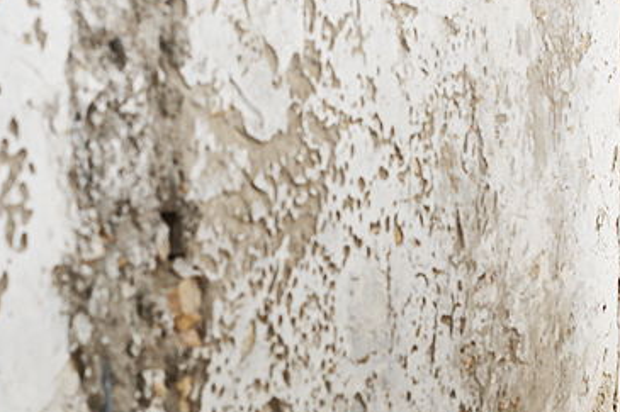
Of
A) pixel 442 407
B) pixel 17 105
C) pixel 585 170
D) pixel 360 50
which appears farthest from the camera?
pixel 585 170

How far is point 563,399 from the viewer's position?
2.91 meters

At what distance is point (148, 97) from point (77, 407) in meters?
0.39

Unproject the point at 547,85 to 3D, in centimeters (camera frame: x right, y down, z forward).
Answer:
(59, -30, 272)

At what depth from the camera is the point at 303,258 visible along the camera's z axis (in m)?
1.61

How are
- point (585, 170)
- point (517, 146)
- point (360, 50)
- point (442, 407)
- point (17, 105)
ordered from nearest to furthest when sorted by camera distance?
1. point (17, 105)
2. point (360, 50)
3. point (442, 407)
4. point (517, 146)
5. point (585, 170)

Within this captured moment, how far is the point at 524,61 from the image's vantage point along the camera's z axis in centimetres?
254

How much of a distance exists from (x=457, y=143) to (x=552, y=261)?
76 centimetres

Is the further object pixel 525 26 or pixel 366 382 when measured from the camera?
pixel 525 26

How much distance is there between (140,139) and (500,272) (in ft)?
4.23

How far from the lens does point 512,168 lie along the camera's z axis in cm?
246

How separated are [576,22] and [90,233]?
2062 millimetres

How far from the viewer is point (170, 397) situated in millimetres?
1350

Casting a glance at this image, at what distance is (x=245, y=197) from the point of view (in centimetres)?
148

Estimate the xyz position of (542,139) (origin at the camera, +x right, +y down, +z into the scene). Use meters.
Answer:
(0.57, -0.16, 2.69)

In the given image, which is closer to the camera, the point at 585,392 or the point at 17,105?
the point at 17,105

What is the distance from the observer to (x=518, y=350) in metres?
2.55

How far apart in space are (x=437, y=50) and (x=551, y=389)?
3.76 ft

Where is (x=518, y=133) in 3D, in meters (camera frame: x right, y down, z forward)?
(0.48, -0.17, 2.51)

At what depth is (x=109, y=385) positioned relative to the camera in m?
1.26

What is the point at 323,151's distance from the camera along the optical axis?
1655 millimetres

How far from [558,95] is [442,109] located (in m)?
0.83
